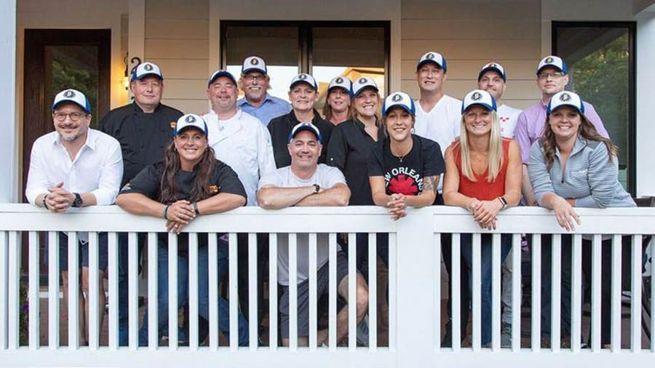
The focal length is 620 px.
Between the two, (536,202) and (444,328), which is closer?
(536,202)

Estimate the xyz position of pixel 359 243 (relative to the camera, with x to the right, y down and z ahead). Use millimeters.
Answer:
(172, 316, 3316)

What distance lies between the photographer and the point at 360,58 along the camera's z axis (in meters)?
5.46

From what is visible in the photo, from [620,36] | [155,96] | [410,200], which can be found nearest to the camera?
[410,200]

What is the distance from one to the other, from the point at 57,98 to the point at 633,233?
2807mm

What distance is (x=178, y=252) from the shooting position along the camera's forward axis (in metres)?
3.15

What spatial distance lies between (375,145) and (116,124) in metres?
1.56

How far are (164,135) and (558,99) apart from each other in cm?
221

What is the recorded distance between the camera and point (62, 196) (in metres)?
2.80

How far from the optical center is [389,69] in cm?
541

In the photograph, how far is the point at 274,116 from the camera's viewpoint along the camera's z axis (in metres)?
4.22

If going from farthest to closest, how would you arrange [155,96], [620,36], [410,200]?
[620,36]
[155,96]
[410,200]

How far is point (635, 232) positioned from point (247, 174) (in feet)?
6.70

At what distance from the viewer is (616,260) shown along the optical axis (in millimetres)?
2832

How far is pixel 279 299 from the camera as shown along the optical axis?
3512 mm

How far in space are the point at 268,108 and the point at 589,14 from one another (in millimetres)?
3043

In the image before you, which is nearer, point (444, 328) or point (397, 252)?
point (397, 252)

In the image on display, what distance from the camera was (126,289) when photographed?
3463mm

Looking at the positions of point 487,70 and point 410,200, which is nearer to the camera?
point 410,200

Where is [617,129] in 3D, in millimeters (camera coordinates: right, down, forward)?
(2564, -486, 5512)

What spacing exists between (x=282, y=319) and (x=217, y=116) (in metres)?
1.31

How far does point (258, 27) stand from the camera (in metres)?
5.41

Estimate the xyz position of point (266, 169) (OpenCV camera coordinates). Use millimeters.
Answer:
(-353, -81, 3578)
